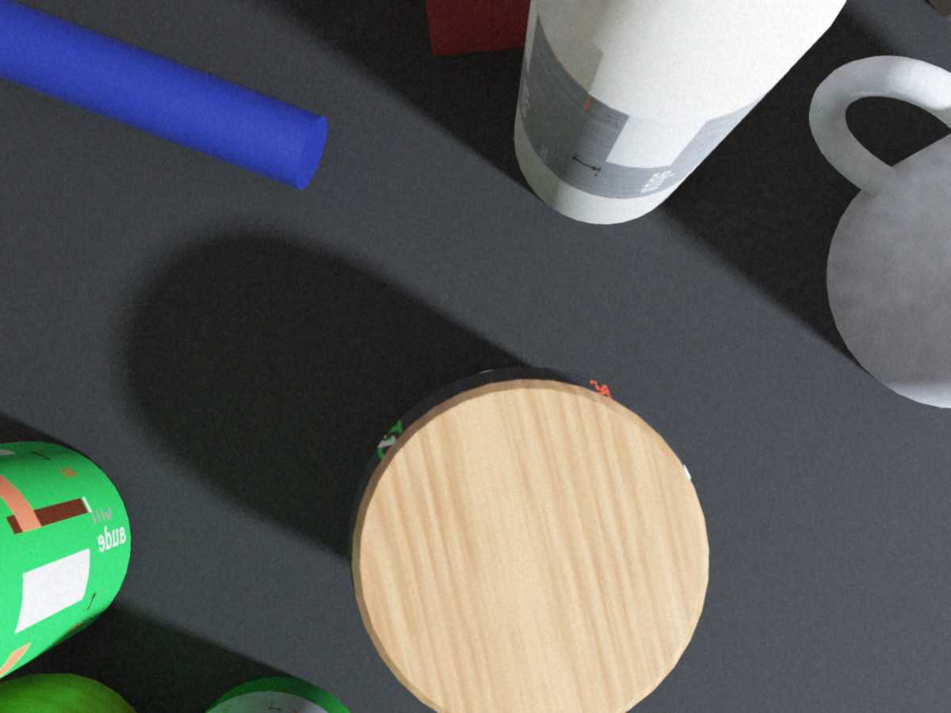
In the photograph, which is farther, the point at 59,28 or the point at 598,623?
the point at 59,28

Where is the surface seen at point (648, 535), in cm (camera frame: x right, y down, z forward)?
(3.7, 3.8, 19.7)

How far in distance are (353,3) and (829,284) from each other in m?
0.185

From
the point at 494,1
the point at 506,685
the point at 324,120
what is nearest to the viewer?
the point at 506,685

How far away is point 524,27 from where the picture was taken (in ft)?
0.969

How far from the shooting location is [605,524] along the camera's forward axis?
19.7 cm

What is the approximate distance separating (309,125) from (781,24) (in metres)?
0.166

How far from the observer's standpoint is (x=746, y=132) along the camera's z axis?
0.312 m

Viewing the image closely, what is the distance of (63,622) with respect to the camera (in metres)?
0.261

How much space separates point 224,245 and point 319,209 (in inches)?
1.34

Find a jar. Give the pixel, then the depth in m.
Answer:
[528, 547], 0.197 m

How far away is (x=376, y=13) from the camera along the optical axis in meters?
0.314

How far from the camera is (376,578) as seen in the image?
0.646 ft

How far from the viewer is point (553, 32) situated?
0.189 metres

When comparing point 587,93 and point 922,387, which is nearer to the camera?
point 587,93

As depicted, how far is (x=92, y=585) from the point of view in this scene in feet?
0.898

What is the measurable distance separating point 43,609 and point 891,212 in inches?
10.13

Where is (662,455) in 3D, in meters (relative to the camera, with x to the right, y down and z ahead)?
(0.040, 0.021, 0.198)
